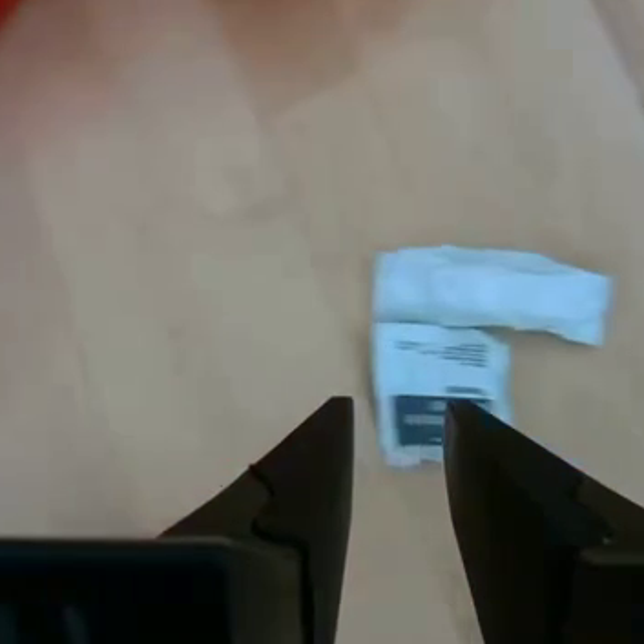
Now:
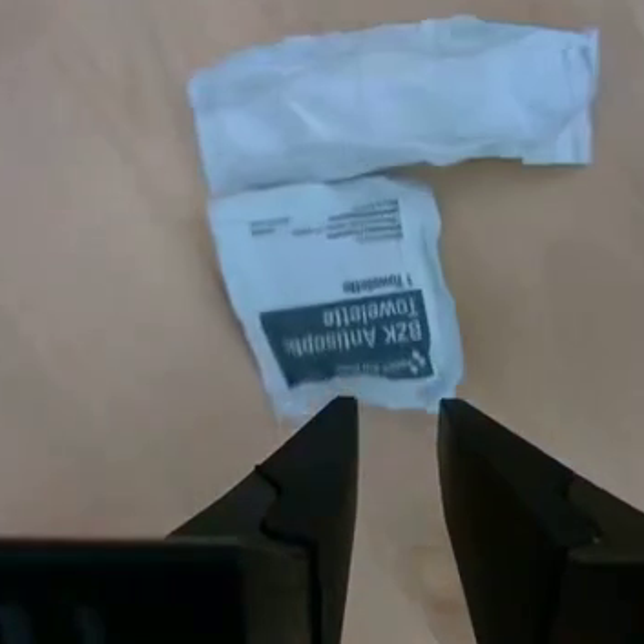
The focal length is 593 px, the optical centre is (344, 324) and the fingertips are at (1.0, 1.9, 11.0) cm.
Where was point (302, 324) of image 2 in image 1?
[419, 407]
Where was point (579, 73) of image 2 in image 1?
[599, 297]
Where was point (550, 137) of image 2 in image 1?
[579, 327]
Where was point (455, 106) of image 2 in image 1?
[528, 299]
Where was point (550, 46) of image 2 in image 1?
[584, 280]
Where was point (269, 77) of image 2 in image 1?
[425, 262]
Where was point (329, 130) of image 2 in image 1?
[453, 297]
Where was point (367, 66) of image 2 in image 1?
[483, 268]
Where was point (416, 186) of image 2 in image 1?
[499, 341]
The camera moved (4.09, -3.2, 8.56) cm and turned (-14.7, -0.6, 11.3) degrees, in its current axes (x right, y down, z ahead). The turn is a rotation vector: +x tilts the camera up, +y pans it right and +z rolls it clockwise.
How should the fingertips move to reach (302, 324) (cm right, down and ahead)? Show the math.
In image 1: (419, 407)
Lens distortion: small
With the camera's turn undone = (419, 407) rotated by (14.7, 0.6, -11.3) degrees = (425, 238)
Shift in x = 425 - 302 = 123 px
Pixels from centre = 425 - 344 = 81 px
Depth = (focal length × move right - pixels from centre × move ahead) / shift = (593 × 4.09 - 81 × 8.56) / 123 = (2425.37 - 693.36) / 123 = 1732.01 / 123 = 14.1 cm
Right of the camera = (x - centre x) × depth / focal length = (302 - 344) × 14.1 / 593 = -1.0 cm
Down from the camera = (y - centre y) × depth / focal length = (324 - 324) × 14.1 / 593 = 0.0 cm
From the fingertips = (right, down, depth) - fingertips = (-1.0, 0.0, 14.1) - (1.0, 1.9, 11.0) = (-2.0, -1.9, 3.1) cm
If I closed now, would that point be between the fingertips? no
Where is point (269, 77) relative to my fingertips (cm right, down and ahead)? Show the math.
In image 1: (425, 262)
Lens distortion: small
With the camera's turn undone = (425, 262) rotated by (14.7, 0.6, -11.3) degrees = (407, 84)
Shift in x = 407 - 269 = 138 px
Pixels from centre = 407 - 344 = 63 px
Depth = (focal length × move right - pixels from centre × move ahead) / shift = (593 × 4.09 - 63 × 8.56) / 138 = (2425.37 - 539.28) / 138 = 1886.09 / 138 = 13.7 cm
Right of the camera = (x - centre x) × depth / focal length = (269 - 344) × 13.7 / 593 = -1.7 cm
Down from the camera = (y - centre y) × depth / focal length = (77 - 324) × 13.7 / 593 = -5.7 cm
From the fingertips = (right, down, depth) - fingertips = (-1.7, -5.7, 13.7) - (1.0, 1.9, 11.0) = (-2.7, -7.6, 2.7) cm
If I closed now, would that point be between the fingertips? no
